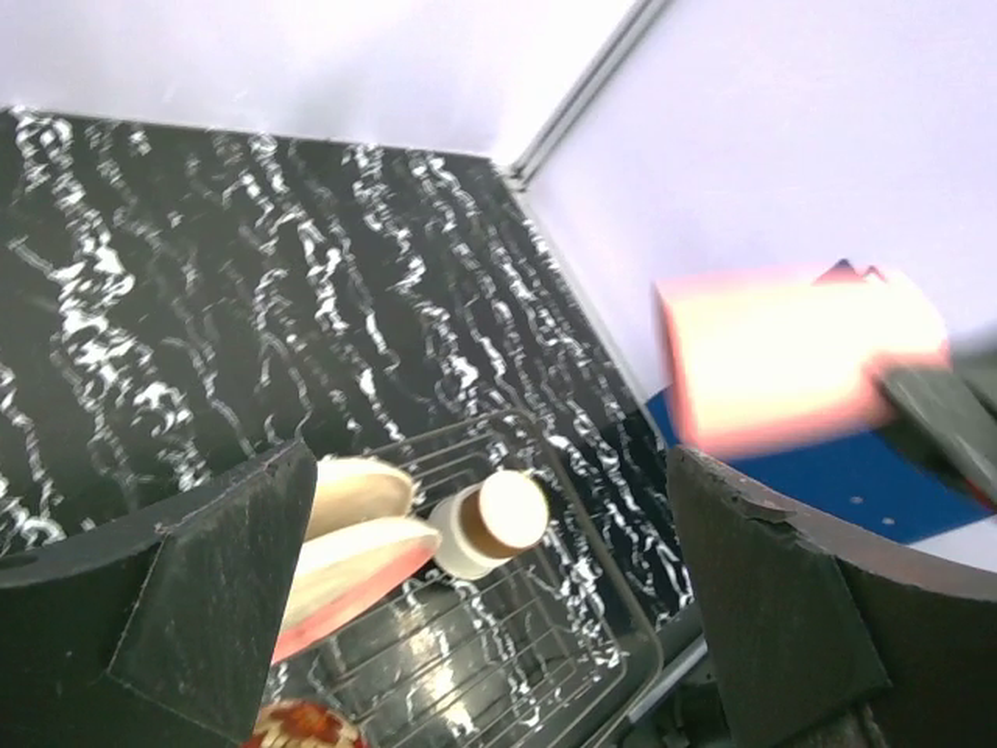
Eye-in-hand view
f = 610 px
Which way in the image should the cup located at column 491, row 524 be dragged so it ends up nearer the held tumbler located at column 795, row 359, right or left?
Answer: right
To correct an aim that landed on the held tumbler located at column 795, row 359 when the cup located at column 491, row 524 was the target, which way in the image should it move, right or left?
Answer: left
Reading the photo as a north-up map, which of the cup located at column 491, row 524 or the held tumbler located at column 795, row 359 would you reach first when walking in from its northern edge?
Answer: the held tumbler
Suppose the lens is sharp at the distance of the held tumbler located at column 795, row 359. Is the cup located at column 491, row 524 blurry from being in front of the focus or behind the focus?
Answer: behind the focus
